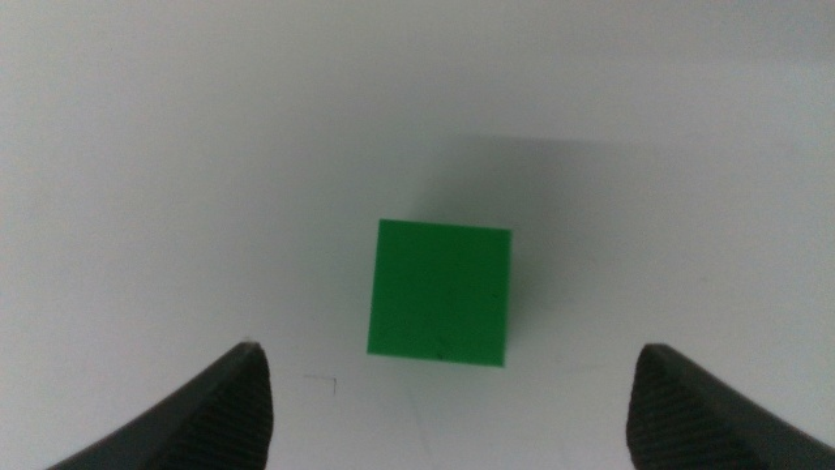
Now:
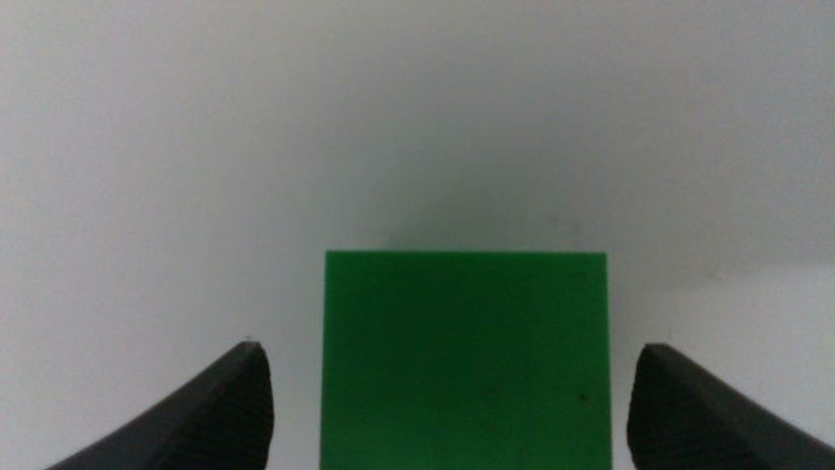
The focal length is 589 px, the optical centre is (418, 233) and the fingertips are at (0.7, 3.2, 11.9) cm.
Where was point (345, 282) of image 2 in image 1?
[389, 240]
